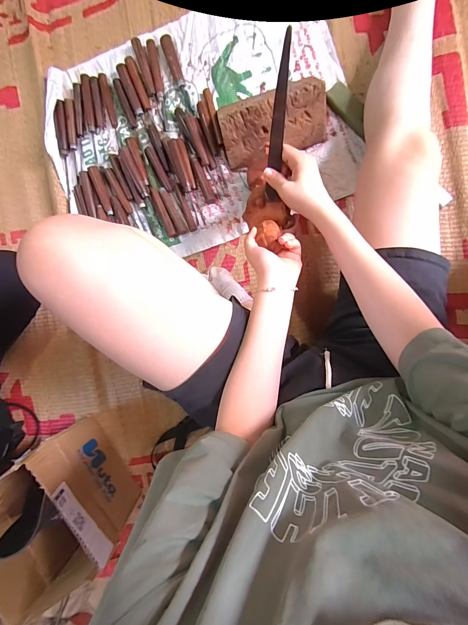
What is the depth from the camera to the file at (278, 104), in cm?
39.7
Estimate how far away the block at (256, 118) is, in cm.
58.3
